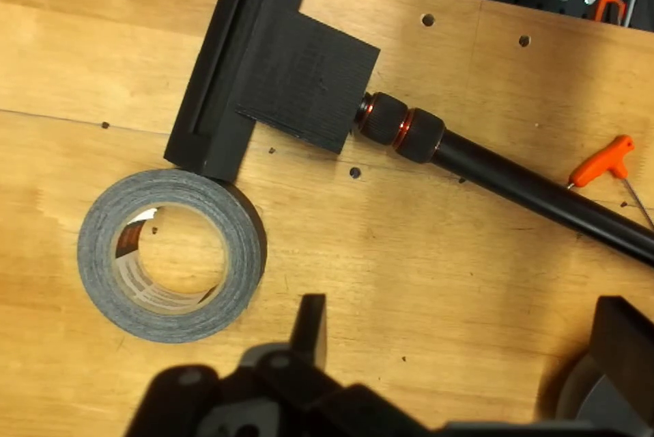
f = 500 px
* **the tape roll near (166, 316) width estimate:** 5.0 inches
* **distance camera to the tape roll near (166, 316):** 14.4 inches
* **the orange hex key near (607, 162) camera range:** 16.4 inches
